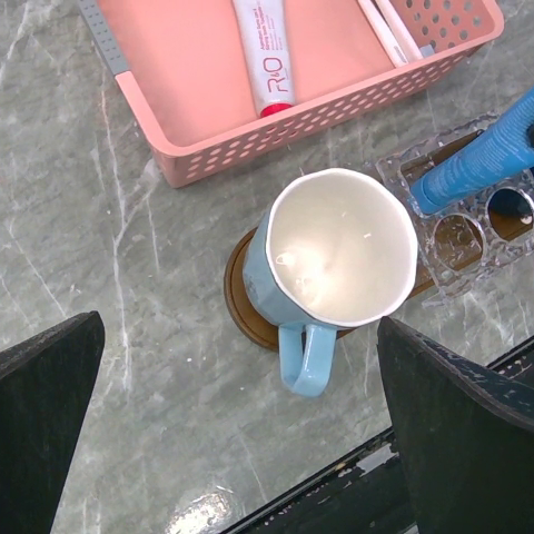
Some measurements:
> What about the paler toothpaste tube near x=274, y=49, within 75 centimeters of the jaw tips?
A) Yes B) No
A) Yes
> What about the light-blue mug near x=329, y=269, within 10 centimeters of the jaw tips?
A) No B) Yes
A) No
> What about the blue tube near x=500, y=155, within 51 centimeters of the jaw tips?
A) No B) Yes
B) Yes
